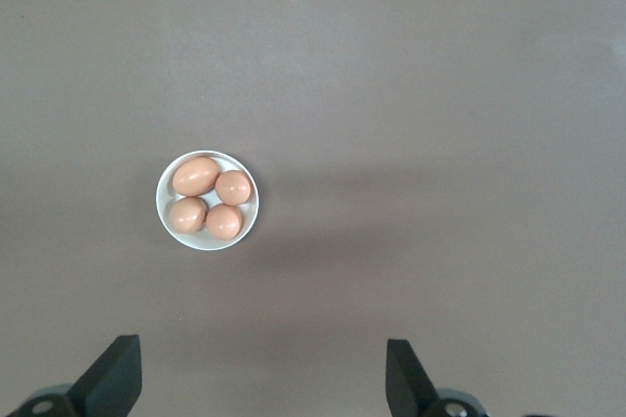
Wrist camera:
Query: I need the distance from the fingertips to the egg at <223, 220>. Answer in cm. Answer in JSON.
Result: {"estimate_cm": 33.8}
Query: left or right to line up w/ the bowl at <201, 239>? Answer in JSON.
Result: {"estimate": "left"}
